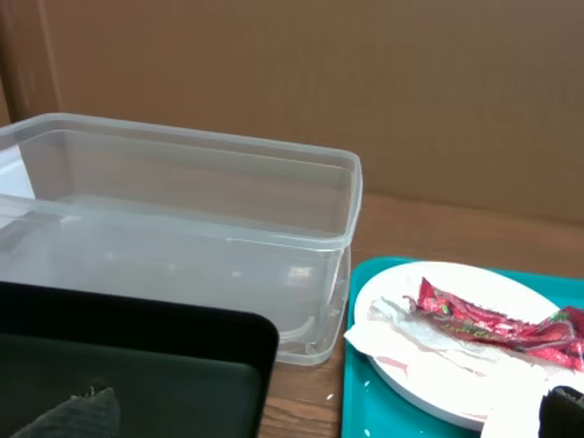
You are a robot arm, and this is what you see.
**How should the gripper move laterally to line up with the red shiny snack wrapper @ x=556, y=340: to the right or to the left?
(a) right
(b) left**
a

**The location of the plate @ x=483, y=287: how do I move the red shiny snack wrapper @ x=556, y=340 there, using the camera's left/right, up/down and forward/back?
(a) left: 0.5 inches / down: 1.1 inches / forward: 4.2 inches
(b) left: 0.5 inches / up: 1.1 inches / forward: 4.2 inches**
b

